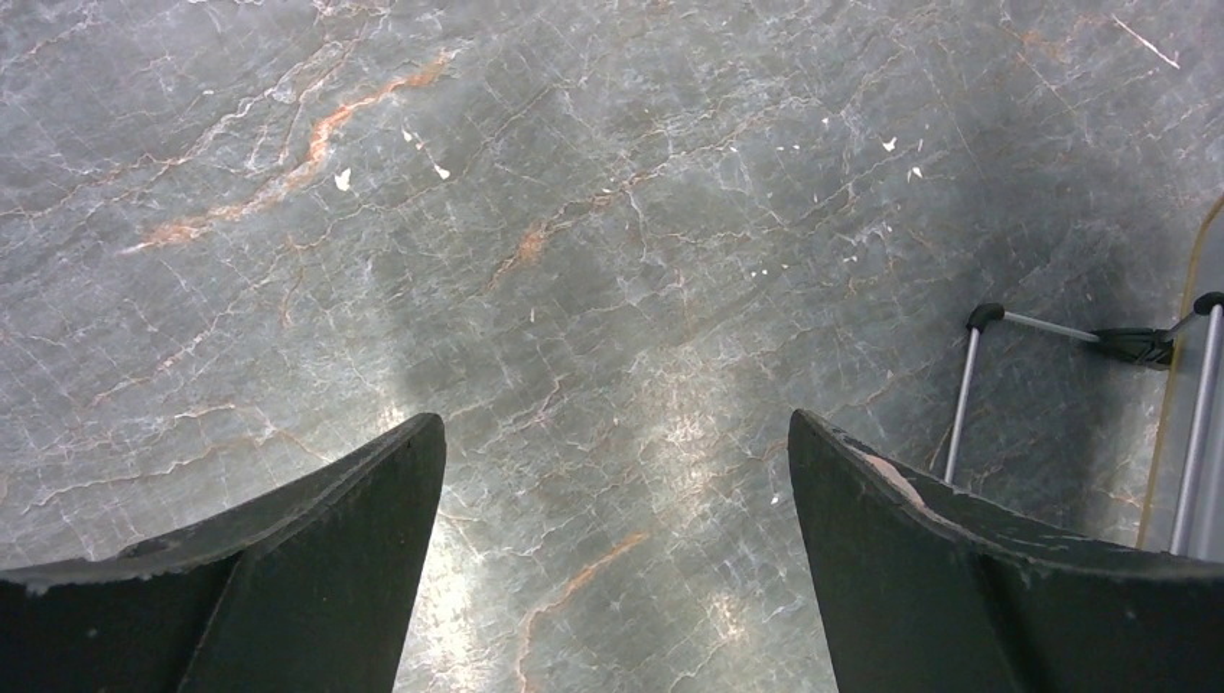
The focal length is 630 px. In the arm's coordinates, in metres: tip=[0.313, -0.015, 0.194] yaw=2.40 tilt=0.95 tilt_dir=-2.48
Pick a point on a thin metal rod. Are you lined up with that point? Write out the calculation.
Thin metal rod: pixel (975, 335)
Spot straight below the gripper: (537, 399)
Error right in the picture ≈ 0.278 m
Error up in the picture ≈ 0.037 m
Picture right, in the arm's axes = (cos(yaw), sin(yaw)) = (cos(2.40), sin(2.40)) = (-0.737, 0.675)
Picture up, in the arm's axes = (-sin(yaw), cos(yaw)) = (-0.675, -0.737)
Move = error right × picture right + error up × picture up = 0.278 × (-0.737, 0.675) + 0.037 × (-0.675, -0.737) = (-0.230, 0.160) m
Target = tip + move = (0.313, -0.015) + (-0.230, 0.160) = (0.083, 0.145) m
Distance to move = √((-0.230)² + 0.160²) = 0.280 m
Lined up (within 0.02 m)? 0.280 ≥ 0.02, so no
